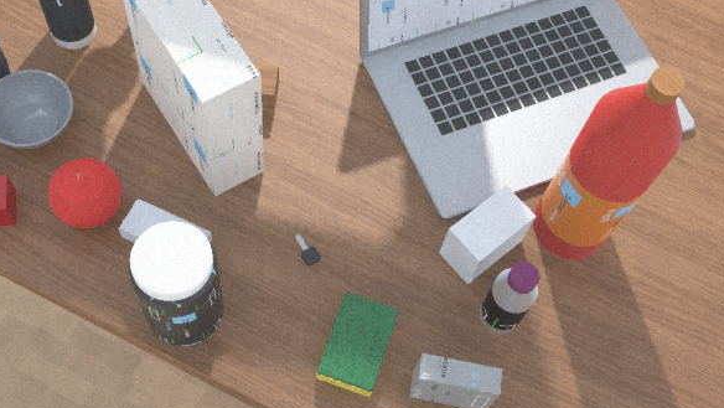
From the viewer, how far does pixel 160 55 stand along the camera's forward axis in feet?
3.132

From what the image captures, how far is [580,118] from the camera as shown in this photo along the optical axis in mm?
1148

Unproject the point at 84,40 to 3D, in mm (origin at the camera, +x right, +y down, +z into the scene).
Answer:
(-338, -200, 1140)

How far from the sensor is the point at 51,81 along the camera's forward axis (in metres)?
1.090

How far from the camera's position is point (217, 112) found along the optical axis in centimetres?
92.1

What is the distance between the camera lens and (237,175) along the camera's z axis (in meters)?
1.063

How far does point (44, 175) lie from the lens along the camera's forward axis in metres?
1.070

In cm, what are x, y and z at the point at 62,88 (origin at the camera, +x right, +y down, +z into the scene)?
(-34.8, -13.4, 108.6)

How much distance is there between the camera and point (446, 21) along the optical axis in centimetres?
117.1

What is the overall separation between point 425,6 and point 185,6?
32.6 centimetres

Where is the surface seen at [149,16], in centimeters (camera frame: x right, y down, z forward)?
(-21.1, -18.6, 92.7)

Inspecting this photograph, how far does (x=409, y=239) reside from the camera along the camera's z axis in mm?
1072

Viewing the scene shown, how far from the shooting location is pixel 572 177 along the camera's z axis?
953 millimetres
